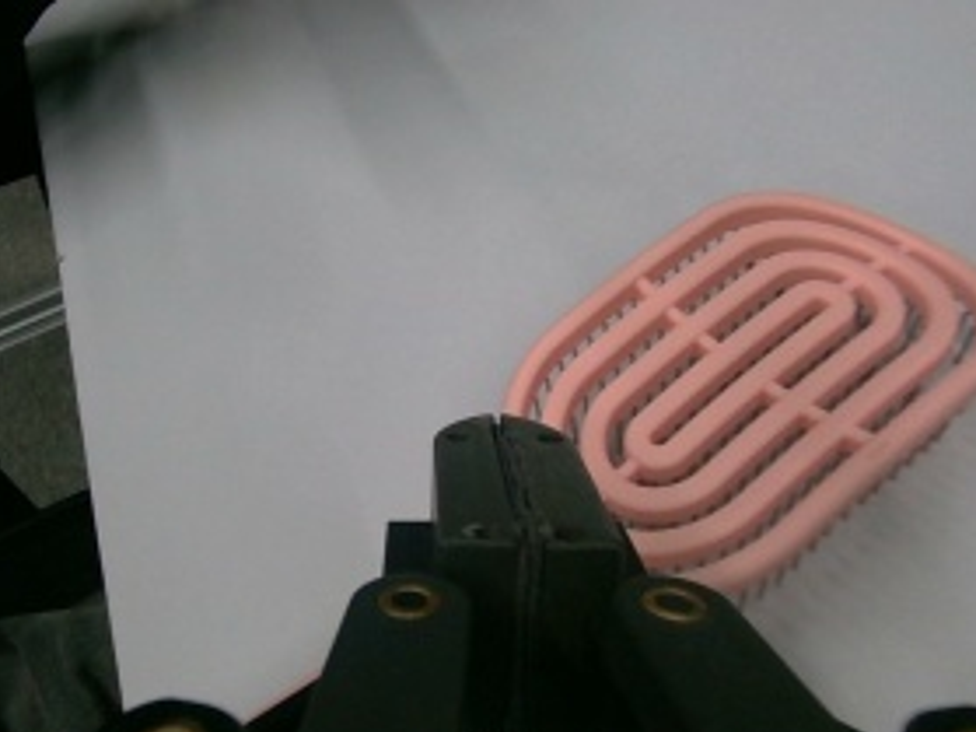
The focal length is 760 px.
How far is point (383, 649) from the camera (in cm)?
6.5
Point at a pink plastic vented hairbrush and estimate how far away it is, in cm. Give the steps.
Pixel: (778, 355)
Endpoints: (657, 246), (874, 484)
Size in pixels = √((874 − 657)² + (484 − 246)²) = 322 px
Actual size ≈ 7.1 cm
Distance from the camera = focal length × actual size / size in pixels = 760 × 7.1 / 322 = 16.8 cm
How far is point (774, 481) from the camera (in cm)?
14.5
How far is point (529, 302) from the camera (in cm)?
22.5
